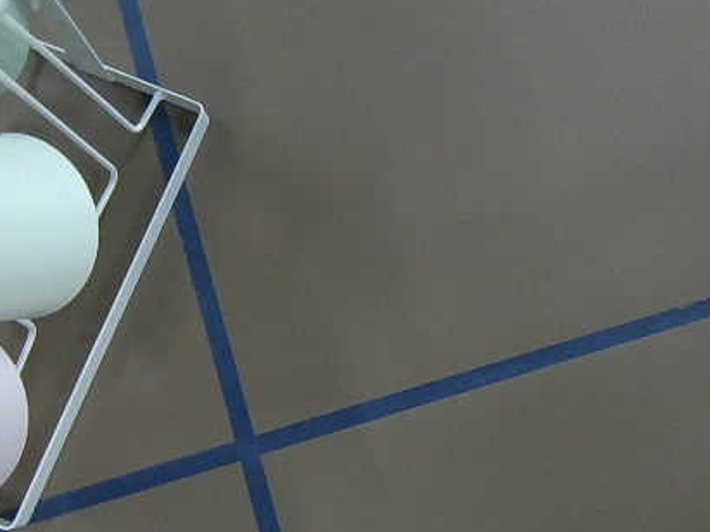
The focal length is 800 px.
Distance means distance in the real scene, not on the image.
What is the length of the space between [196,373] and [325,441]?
73 millimetres

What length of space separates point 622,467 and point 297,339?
0.176 meters

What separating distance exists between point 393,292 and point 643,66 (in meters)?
0.187

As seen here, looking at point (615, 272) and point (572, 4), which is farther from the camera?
point (572, 4)

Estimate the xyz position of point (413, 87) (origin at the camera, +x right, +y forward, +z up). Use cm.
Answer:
(3.2, 43.8, 9.6)

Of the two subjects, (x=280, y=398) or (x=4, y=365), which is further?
(x=280, y=398)

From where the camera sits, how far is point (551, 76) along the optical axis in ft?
1.432

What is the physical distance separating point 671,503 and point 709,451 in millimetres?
33

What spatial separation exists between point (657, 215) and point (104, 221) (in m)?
0.288

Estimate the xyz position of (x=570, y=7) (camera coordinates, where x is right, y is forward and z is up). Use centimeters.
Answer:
(12.0, 44.5, 14.3)

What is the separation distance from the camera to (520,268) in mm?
414

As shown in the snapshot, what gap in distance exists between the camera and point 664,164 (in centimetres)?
42.4

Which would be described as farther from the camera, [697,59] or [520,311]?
[697,59]

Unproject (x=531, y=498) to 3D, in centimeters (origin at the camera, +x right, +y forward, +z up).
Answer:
(8.7, 38.8, -11.6)

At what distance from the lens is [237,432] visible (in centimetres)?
40.1

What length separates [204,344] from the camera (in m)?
0.411

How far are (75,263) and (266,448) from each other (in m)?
0.135

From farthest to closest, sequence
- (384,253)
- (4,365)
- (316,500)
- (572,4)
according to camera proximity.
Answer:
(572,4) > (384,253) > (316,500) > (4,365)

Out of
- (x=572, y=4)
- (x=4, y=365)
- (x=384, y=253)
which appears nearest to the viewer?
(x=4, y=365)

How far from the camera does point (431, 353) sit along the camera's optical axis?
0.406m

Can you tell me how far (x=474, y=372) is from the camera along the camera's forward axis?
15.88 inches

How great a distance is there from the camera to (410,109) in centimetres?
43.5

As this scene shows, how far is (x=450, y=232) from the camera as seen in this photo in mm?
420
